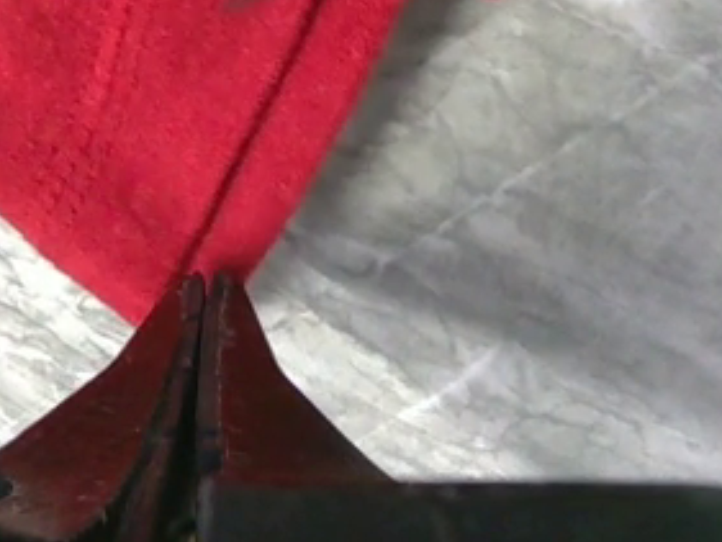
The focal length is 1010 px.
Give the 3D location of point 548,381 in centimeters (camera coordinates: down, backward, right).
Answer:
(1.6, -15.2, 2.7)

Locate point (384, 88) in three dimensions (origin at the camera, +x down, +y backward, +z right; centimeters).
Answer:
(-2.3, -12.6, 0.3)

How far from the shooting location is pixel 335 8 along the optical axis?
0.106 meters

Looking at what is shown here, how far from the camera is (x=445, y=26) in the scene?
4.58 inches

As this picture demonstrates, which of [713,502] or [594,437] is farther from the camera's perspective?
[594,437]

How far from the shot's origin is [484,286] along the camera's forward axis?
144 mm

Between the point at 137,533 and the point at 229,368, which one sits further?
the point at 229,368

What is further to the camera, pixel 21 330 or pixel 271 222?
pixel 21 330

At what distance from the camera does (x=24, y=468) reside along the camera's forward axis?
79 mm

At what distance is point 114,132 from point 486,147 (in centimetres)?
5.2

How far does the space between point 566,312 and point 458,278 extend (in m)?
0.015

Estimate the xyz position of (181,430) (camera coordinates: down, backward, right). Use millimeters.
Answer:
(14, -93, -17)

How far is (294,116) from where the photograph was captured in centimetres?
12.2

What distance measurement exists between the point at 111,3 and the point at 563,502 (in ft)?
0.337

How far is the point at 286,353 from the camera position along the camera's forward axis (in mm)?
177

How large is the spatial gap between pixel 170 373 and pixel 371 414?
0.257ft

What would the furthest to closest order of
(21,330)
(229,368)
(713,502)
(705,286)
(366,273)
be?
(21,330), (366,273), (705,286), (229,368), (713,502)

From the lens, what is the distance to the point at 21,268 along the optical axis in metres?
0.198

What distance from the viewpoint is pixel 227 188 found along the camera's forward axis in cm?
13.6

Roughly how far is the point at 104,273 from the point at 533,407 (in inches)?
2.71

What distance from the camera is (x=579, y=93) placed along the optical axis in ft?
0.378

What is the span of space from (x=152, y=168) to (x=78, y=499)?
75 mm

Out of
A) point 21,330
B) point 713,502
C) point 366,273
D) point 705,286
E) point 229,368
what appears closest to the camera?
point 713,502
